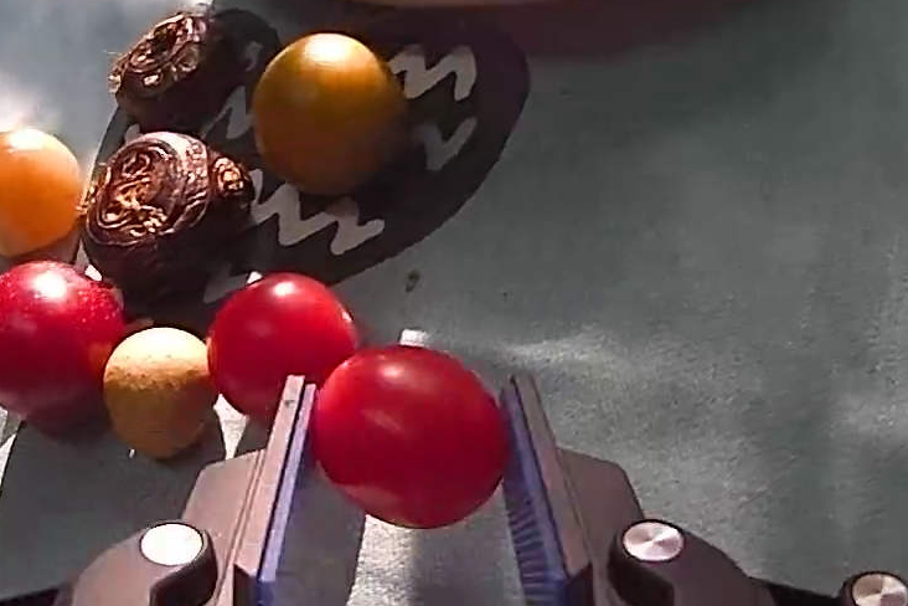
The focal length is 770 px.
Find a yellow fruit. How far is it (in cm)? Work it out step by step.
Pixel: (324, 99)
Edges: (269, 171), (381, 59)
Size in the image = √((381 − 269)² + (171 − 59)²) = 158 px
True size ≈ 3.9 cm
Distance from the camera = focal length × true size ÷ size in the image = 770 × 3.9 ÷ 158 = 19.0 cm
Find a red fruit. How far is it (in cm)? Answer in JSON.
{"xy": [48, 329], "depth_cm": 15.5}
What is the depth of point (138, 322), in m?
0.189
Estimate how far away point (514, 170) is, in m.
0.186
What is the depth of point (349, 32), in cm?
23.8
